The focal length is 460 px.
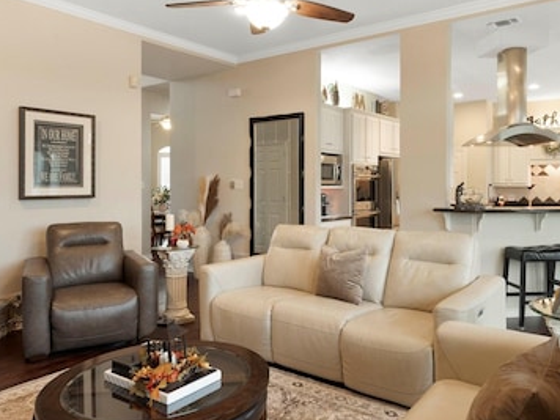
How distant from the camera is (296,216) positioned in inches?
215

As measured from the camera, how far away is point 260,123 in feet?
18.7

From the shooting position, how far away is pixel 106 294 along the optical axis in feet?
11.8

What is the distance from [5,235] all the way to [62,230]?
1.78 feet

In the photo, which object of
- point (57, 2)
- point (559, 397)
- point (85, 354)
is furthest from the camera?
point (57, 2)

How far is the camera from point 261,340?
3.12m

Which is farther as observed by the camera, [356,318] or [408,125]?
[408,125]

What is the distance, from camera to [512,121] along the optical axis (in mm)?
4742

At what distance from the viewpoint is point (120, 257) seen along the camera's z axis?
410 centimetres

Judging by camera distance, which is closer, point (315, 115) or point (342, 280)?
point (342, 280)

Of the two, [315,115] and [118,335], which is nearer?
[118,335]

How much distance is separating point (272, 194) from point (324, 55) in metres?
1.77

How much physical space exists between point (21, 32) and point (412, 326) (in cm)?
398

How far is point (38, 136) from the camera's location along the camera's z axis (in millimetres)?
4222

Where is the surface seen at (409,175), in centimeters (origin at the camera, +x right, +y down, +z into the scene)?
(131, -35, 446)

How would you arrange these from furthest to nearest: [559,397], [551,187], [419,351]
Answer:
[551,187], [419,351], [559,397]

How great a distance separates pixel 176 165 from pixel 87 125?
6.94 ft

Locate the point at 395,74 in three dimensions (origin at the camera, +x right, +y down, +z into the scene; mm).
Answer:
(1613, -1876, 6126)

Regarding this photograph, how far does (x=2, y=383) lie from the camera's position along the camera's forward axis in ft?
10.1

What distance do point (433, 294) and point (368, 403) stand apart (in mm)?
775

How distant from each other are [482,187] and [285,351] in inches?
260

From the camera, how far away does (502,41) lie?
4546 millimetres

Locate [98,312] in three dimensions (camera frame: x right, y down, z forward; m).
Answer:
(-1.28, 0.73, 3.45)
